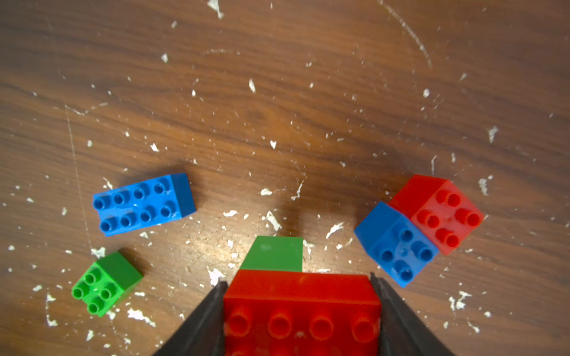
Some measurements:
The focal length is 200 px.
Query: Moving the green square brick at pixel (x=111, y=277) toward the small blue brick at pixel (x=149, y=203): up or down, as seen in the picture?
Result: up
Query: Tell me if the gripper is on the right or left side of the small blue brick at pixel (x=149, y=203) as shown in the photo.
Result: right
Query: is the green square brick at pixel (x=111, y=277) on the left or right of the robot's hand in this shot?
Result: left
